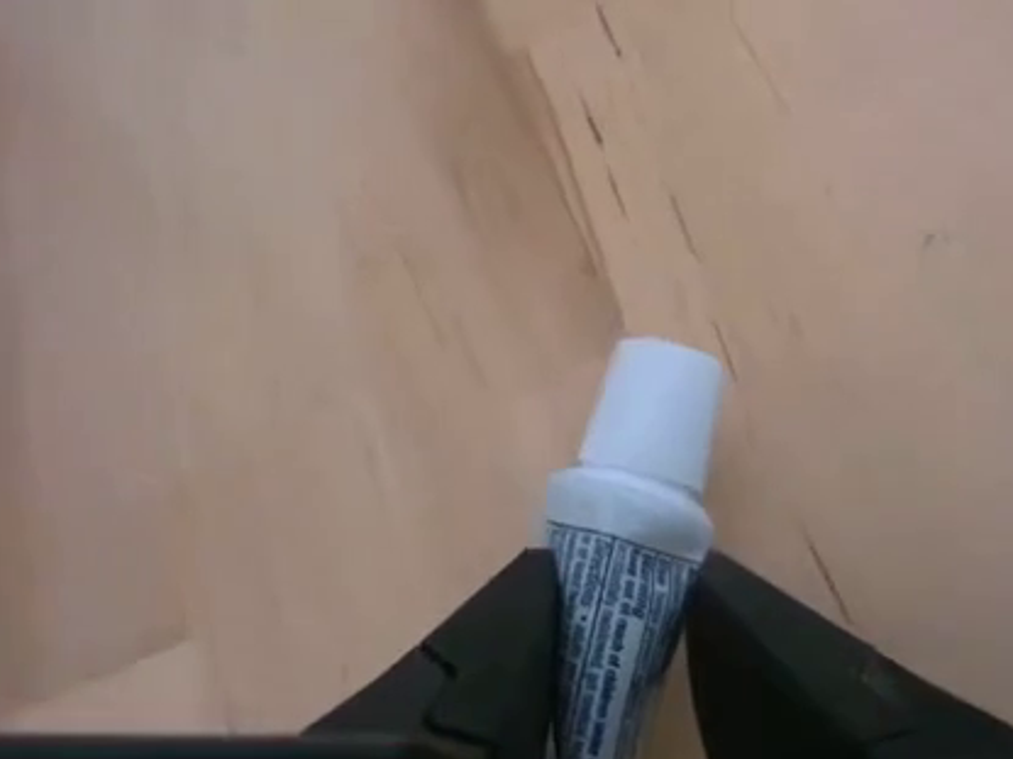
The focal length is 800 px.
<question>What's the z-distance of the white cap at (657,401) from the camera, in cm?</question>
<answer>10.2</answer>
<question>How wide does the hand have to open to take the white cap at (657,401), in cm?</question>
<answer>1.6</answer>
